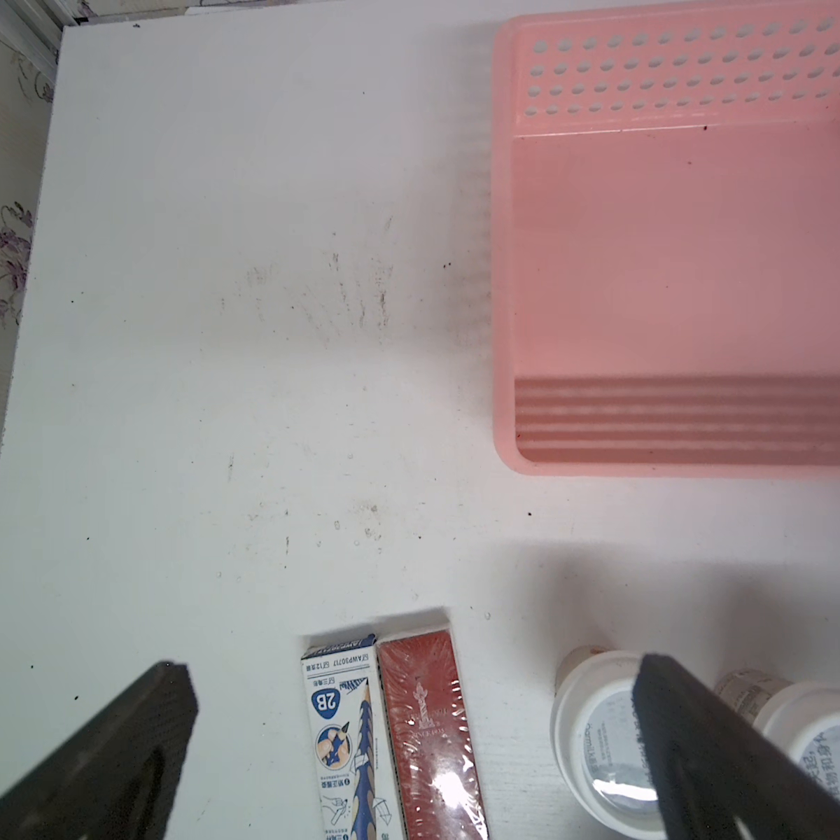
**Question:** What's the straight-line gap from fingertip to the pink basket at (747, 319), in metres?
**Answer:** Around 0.328 m.

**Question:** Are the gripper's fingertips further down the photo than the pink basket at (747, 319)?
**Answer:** Yes.

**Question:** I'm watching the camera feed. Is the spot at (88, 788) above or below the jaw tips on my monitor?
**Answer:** Below.

